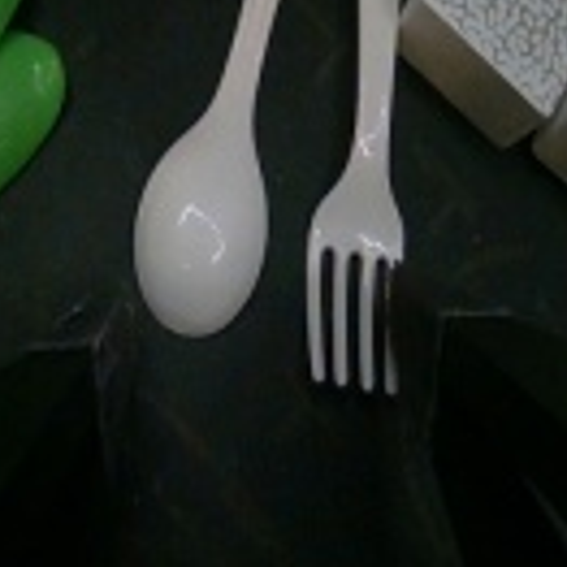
The distance from the camera to the white spoon at (214, 205) comes out to 15.5 centimetres.
The distance from the camera to the white fork at (357, 218) comes out to 16.3 centimetres.
The distance from the camera to the spot at (378, 517) comes out to 16.0 centimetres.
The distance from the camera to the spot at (309, 153) comes out to 16.8 centimetres.
The distance from the camera to the spot at (305, 465) comes out to 15.9 centimetres.
The distance from the camera to the spot at (543, 287) comes out to 17.2 centimetres.
From the lens, the spot at (331, 300) is about 16.2 centimetres away.
